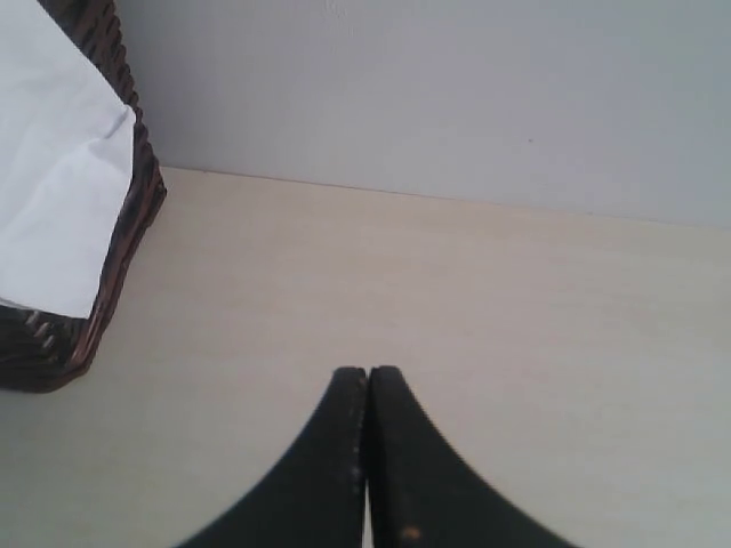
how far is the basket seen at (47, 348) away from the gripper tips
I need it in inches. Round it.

The gap is 13 in.

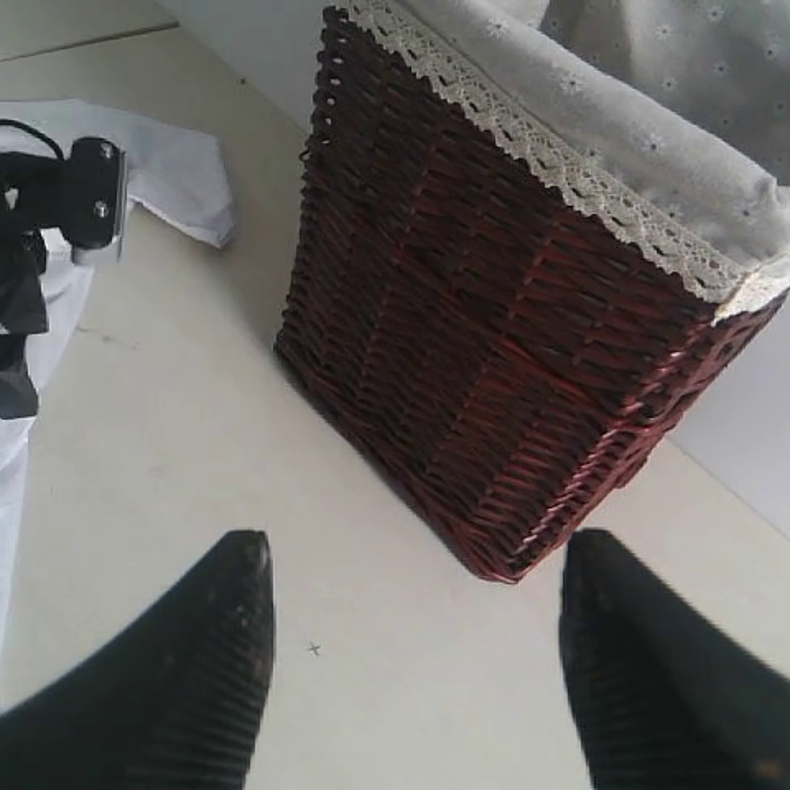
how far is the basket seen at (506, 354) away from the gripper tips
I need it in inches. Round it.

The gap is 14 in.

